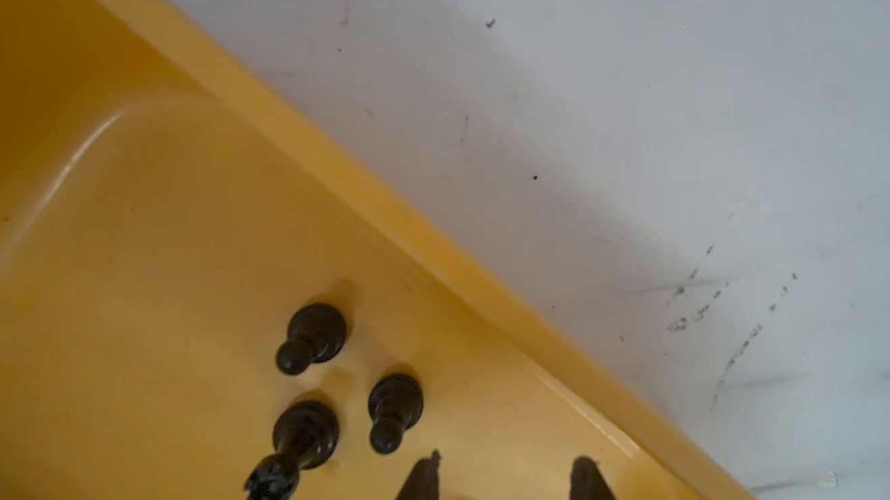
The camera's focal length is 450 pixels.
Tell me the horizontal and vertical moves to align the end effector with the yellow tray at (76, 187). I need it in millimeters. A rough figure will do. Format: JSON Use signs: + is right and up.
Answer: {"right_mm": -113, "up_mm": 43}
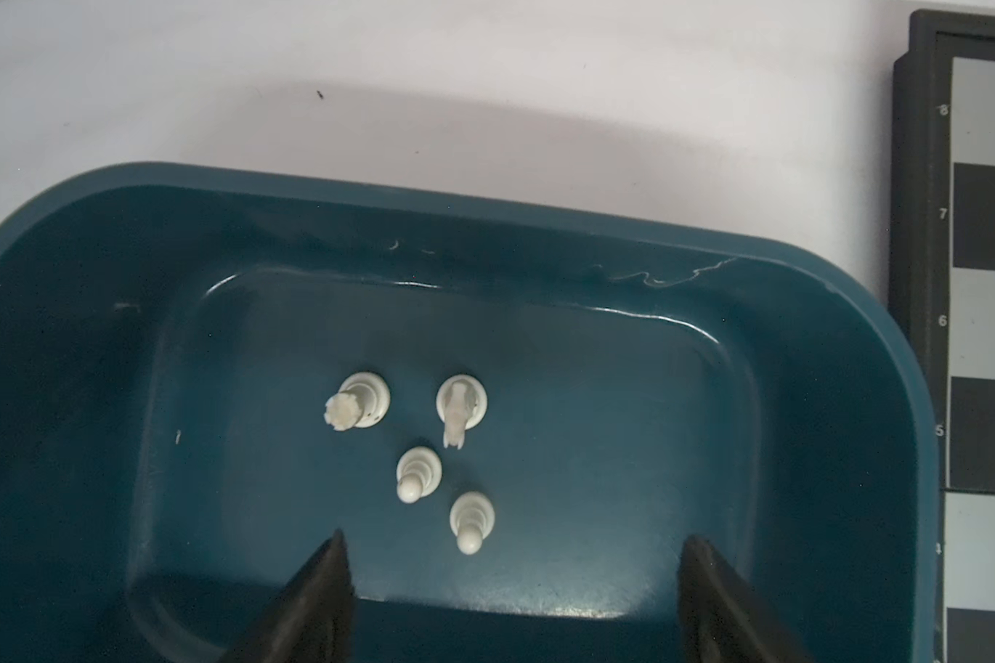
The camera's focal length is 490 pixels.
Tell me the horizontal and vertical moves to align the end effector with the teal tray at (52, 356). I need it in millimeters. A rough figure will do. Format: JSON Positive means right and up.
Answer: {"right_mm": -130, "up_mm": 10}
